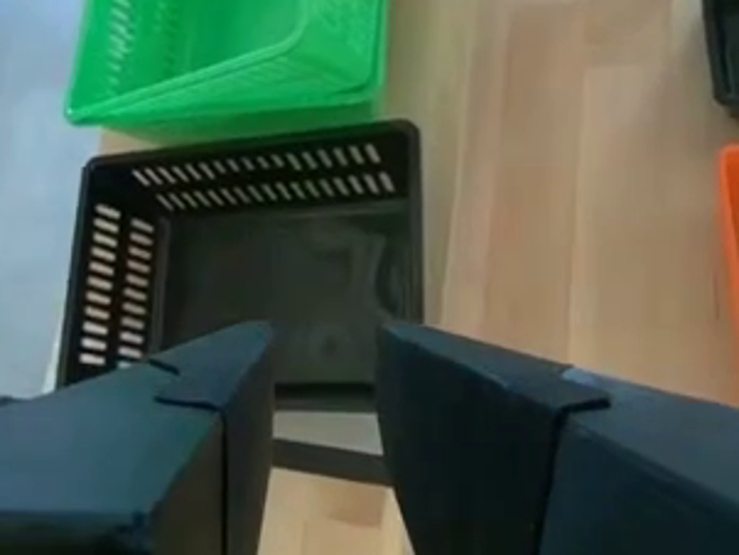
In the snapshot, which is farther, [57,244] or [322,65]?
[57,244]

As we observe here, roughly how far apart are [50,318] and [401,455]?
1.676 meters

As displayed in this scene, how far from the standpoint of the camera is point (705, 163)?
19.26 inches

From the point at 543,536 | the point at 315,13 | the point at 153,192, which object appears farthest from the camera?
the point at 153,192

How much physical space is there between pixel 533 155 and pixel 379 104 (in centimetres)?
16.5

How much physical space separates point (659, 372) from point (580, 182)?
0.392 ft

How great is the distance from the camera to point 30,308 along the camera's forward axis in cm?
164.7

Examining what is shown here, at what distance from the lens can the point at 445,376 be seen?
87mm

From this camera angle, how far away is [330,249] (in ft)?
1.226

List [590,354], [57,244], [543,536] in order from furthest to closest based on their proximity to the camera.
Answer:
[57,244]
[590,354]
[543,536]

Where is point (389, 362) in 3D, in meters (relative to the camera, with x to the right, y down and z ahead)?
(0.002, 0.010, 0.101)

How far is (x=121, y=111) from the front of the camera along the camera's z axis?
1.154 feet

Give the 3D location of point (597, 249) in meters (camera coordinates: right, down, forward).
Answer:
(0.132, -0.018, 0.494)

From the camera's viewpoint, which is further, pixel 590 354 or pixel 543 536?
pixel 590 354

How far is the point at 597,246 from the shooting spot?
494 millimetres

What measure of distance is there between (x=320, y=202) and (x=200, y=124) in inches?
2.66

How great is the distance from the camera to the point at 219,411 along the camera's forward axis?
6.7cm

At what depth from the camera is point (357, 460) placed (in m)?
0.322

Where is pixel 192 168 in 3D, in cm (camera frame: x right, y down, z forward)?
(-8.1, -5.0, 35.4)

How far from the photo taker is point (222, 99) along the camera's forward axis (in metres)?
0.337

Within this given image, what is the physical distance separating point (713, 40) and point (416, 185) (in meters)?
0.236

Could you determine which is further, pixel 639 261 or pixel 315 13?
pixel 639 261

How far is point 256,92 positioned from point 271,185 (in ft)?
0.162
